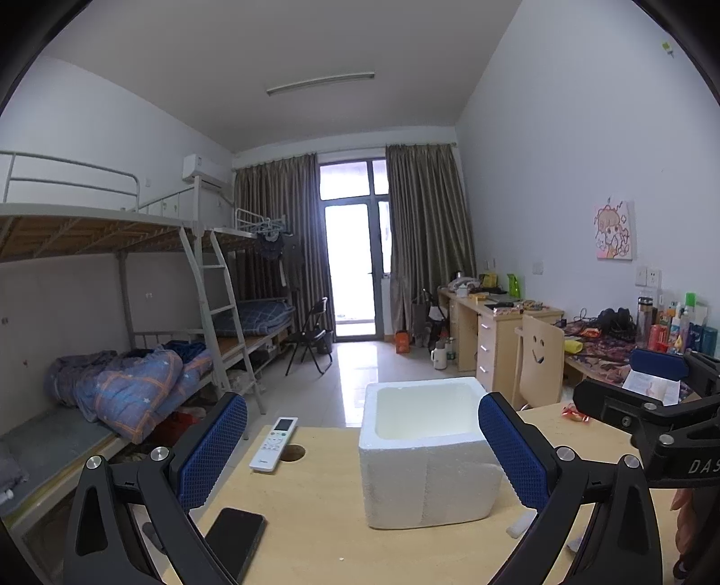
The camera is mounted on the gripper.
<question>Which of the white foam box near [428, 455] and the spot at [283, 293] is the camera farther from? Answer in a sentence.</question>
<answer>That's the spot at [283, 293].</answer>
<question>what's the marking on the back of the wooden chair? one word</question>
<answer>Smiley</answer>
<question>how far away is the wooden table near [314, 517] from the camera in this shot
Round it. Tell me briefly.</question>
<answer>About 32cm.</answer>
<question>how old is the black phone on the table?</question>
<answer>can't tell from a photo</answer>
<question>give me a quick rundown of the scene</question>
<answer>It's a dorm-style room with metal bunk beds on the left and cluttered wooden desks along the right wall. A glass door between dark curtains lets in light at the far end. In the foreground, a light wood table holds an open white foam box, a remote and a phone, with black gripper jaws in view.</answer>
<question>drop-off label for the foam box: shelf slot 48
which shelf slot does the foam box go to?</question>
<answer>slot 48</answer>
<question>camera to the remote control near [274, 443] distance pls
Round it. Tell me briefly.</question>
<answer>49cm, roughly.</answer>
